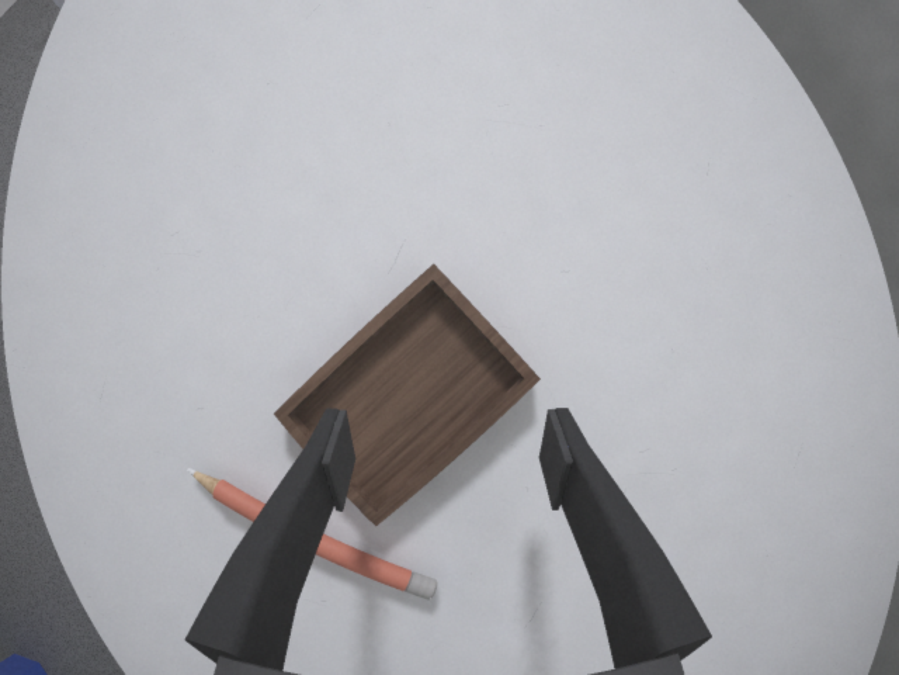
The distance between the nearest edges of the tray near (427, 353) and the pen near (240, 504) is 19 millimeters.
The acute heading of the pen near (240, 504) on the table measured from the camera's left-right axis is 23 degrees.
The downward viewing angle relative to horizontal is 86 degrees.
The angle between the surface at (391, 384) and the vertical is 90 degrees.
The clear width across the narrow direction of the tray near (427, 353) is 54 millimeters.
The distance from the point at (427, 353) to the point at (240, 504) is 109 millimeters.
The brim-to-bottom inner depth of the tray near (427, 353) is 8 millimeters.
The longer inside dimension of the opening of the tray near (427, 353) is 81 millimeters.
